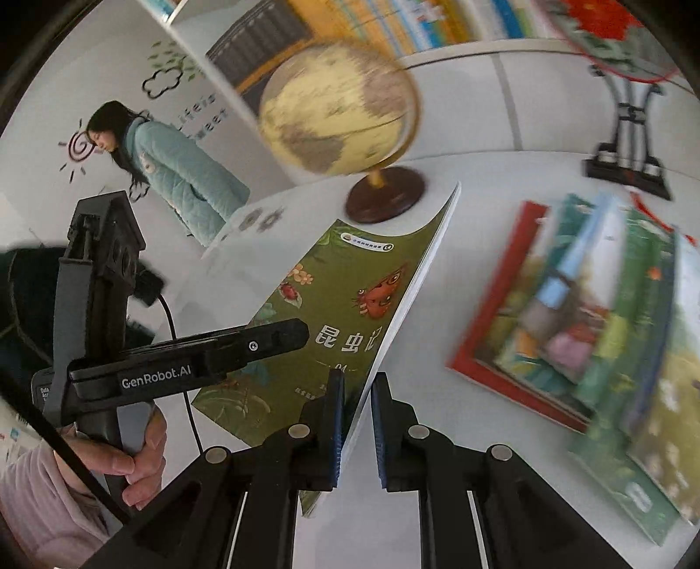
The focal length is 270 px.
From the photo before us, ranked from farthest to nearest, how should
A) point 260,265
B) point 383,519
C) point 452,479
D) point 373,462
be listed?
point 260,265 > point 373,462 > point 383,519 > point 452,479

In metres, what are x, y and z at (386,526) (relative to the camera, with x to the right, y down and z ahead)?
(0.026, 0.169, 0.160)

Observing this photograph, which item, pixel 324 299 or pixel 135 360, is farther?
pixel 324 299

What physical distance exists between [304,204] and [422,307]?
0.39 metres

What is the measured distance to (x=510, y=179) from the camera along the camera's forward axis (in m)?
0.30

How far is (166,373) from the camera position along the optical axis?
93mm

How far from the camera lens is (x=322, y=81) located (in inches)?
7.81

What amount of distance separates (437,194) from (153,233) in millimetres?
1504

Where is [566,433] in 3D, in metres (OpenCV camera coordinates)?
(0.157, 0.091, 0.136)

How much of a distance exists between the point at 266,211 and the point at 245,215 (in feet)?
0.37

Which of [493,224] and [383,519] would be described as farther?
[493,224]

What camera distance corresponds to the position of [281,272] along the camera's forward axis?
41.5cm

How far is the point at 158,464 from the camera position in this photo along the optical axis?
0.384 feet

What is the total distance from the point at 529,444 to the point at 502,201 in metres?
0.28

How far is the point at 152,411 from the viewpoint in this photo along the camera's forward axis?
0.12m

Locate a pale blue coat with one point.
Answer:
[175,175]

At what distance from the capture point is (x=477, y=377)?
0.19 m

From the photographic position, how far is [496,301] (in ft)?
0.71
